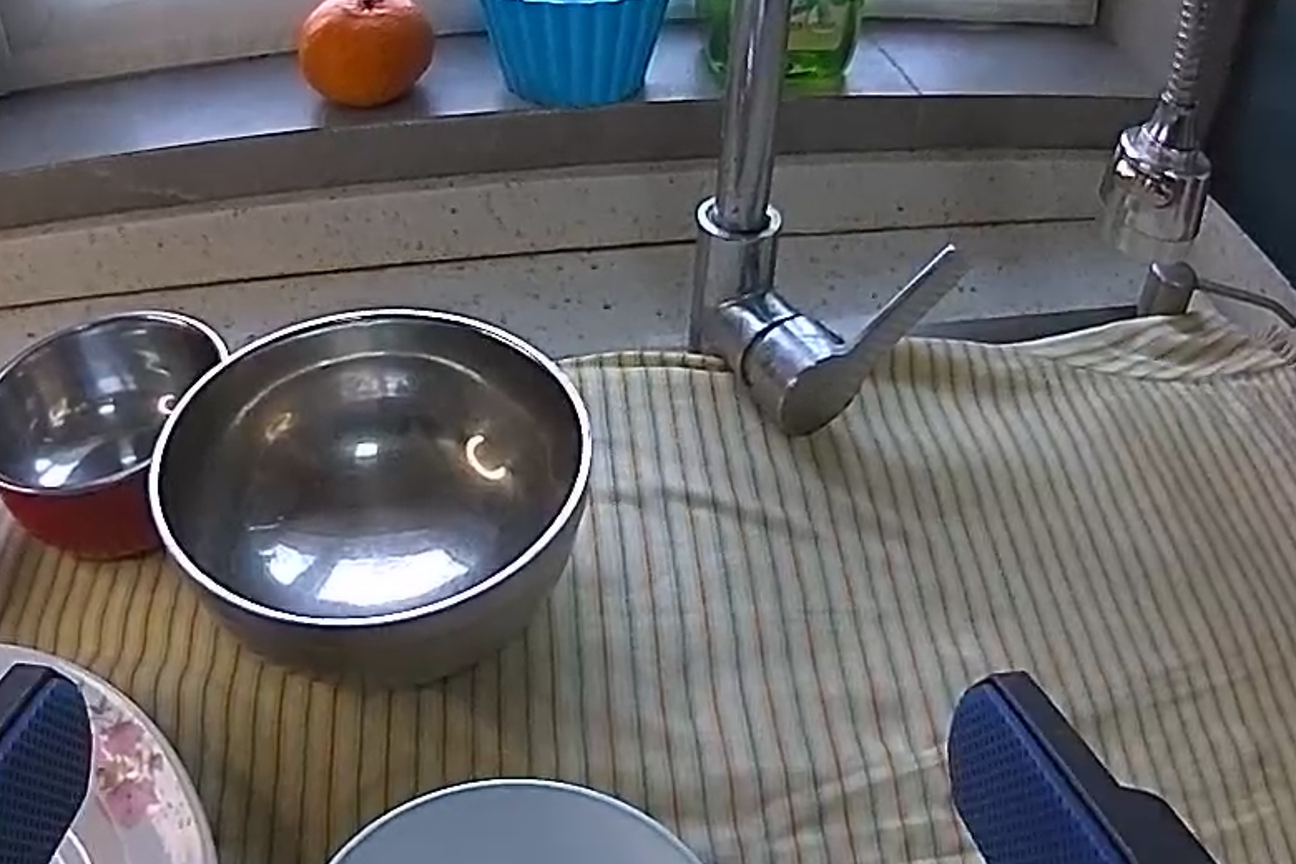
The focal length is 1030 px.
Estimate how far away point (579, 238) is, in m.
0.586
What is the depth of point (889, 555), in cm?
37.7
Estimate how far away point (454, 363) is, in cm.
37.7
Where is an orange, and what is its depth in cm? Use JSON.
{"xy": [366, 45], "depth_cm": 52.3}
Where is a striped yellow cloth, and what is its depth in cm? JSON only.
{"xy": [1124, 517], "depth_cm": 37.7}
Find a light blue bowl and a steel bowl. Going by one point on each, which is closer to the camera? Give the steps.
Light blue bowl: pixel (570, 7), depth ≈ 49.2 cm
Steel bowl: pixel (366, 487), depth ≈ 37.0 cm
Compare the depths: 37.0 < 49.2
Answer: steel bowl
